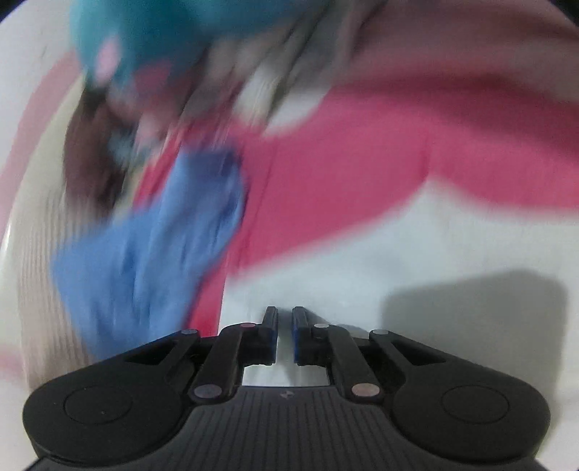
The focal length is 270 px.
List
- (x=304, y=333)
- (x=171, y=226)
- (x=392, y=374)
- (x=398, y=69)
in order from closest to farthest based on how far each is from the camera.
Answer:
(x=392, y=374) < (x=304, y=333) < (x=398, y=69) < (x=171, y=226)

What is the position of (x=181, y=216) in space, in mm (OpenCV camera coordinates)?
(-108, -25, 256)

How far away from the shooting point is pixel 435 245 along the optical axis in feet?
0.43

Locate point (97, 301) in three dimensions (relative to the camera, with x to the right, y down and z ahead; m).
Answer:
(-0.251, 0.079, 0.282)

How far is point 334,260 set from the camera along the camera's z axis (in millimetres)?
174

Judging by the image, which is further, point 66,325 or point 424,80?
point 66,325

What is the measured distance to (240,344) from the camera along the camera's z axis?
81 mm

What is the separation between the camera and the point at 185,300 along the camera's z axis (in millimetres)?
288

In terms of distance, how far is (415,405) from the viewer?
0.157 ft

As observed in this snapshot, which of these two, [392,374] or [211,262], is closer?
[392,374]

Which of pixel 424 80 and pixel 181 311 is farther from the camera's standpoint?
pixel 181 311

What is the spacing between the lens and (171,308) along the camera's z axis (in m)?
0.29

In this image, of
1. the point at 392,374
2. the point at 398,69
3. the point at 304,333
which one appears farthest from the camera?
the point at 398,69

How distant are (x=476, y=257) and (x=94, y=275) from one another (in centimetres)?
39.6

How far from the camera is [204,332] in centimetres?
26.3

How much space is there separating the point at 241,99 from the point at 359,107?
0.17 meters

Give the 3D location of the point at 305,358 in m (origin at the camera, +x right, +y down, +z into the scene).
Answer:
(0.006, 0.043, 0.093)

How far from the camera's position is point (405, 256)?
5.58 inches

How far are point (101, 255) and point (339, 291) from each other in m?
0.32

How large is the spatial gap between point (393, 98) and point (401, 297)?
0.13 metres

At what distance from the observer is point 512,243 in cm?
10.1

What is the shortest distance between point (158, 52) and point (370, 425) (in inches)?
12.53

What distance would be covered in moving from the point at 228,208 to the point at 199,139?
9.49 inches
